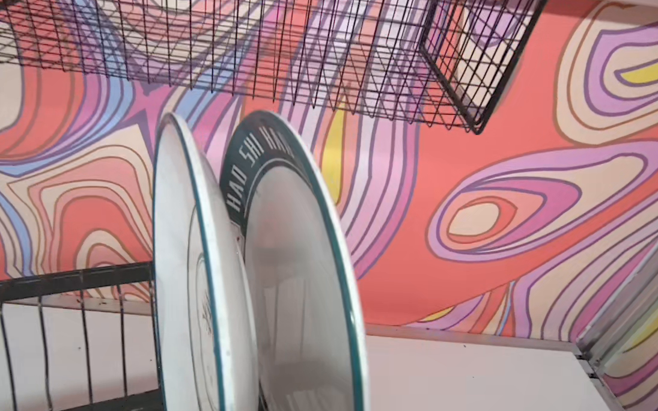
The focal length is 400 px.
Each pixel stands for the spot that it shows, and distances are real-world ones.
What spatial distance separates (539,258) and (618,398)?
0.830ft

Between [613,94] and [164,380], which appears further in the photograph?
[613,94]

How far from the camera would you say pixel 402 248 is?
57.5 cm

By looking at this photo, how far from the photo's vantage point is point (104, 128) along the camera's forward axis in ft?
1.441

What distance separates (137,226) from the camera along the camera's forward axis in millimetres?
509

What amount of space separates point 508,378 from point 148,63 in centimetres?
59.8

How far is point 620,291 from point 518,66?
0.382m

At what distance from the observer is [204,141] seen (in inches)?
18.23

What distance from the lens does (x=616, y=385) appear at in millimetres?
675

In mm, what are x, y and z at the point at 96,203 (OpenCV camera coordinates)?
(-303, -2, 486)

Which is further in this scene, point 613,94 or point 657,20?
point 613,94

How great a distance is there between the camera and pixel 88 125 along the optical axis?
43.4 cm

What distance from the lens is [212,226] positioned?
114mm

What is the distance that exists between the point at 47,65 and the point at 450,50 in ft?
1.390

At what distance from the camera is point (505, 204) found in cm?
55.5

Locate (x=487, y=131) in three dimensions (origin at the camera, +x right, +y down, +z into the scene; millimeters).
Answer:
(177, -79, 499)

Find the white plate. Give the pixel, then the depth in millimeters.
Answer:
[198,356], 212 millimeters

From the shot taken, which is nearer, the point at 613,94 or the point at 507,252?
the point at 613,94
